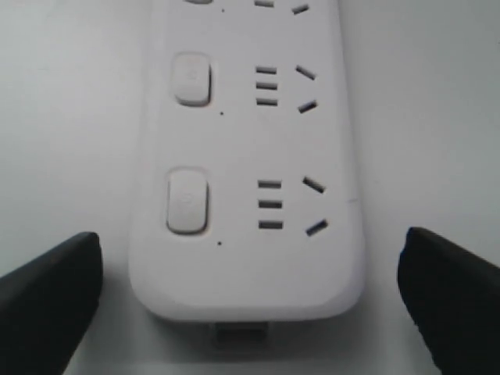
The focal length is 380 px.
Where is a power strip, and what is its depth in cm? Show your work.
Pixel: (247, 233)
Opposite edges: (141, 160), (353, 160)
Apparent span = 353 - 141 = 212 px
Real span ≈ 6.8 cm
Depth = focal length × real span / apparent span = 380 × 6.8 / 212 = 12.2 cm
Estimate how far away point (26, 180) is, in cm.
13.6
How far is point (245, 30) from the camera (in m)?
0.137
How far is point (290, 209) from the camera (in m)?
0.118
